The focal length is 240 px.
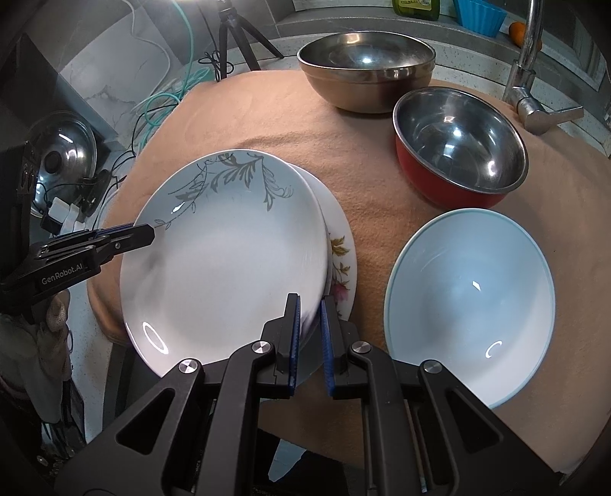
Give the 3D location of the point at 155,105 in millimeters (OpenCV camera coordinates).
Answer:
(-416, -375, 470)

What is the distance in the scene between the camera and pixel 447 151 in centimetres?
16.3

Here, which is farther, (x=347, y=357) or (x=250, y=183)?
(x=250, y=183)

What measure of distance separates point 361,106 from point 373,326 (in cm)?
19.3

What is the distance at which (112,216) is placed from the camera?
0.933 ft

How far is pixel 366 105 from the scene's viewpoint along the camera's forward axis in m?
0.192

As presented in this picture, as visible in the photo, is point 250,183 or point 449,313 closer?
point 449,313

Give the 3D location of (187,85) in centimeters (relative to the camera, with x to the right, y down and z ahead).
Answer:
(-28.3, -37.3, 41.8)

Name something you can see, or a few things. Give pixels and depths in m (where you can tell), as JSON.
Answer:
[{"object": "steel bowl", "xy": [367, 65]}, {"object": "floral plate", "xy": [340, 263], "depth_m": 0.147}]

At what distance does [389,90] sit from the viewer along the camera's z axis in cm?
16.5

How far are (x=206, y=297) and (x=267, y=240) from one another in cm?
6.5

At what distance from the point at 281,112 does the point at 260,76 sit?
0.446 feet

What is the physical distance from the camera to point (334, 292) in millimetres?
141

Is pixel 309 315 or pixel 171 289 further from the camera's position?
pixel 171 289

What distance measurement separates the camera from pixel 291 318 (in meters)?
0.096

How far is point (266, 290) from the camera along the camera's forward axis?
15.7 cm

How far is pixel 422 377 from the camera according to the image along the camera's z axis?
0.204 ft

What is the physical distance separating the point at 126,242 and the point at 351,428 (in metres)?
0.220
